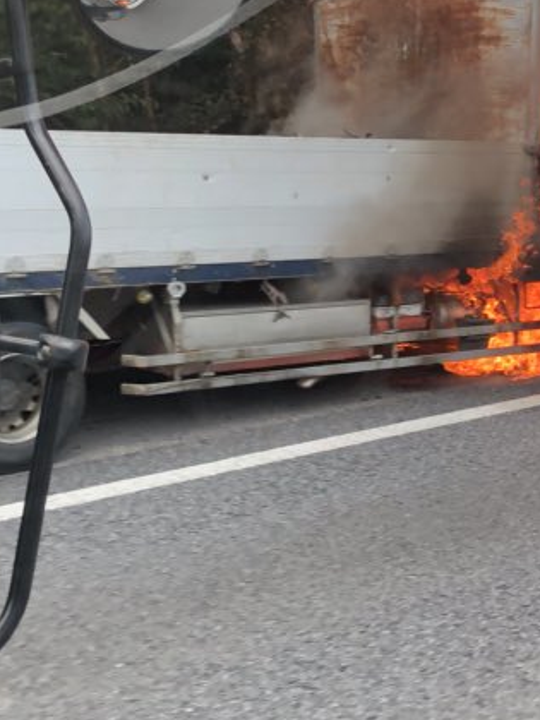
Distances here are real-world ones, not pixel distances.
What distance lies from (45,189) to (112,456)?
1392 millimetres

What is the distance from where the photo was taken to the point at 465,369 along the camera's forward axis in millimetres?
9545

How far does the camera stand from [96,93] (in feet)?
10.3

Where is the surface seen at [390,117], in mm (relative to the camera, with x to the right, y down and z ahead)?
(812, -1637, 9188)

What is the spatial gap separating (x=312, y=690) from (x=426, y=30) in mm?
6367

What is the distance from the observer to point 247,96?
7.53m

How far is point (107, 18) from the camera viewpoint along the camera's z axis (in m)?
1.92

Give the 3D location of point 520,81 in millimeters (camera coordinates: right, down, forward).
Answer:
(1724, -1918, 9335)

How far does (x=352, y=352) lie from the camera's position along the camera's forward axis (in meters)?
8.74

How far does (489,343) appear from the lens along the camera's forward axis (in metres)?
9.42

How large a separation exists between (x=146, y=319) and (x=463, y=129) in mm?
2796

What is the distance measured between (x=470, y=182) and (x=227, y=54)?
9.93 feet

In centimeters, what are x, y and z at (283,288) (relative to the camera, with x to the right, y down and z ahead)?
(9, -45, 856)

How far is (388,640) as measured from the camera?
14.2 ft

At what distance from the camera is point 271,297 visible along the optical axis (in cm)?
848

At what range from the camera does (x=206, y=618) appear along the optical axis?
15.0 feet
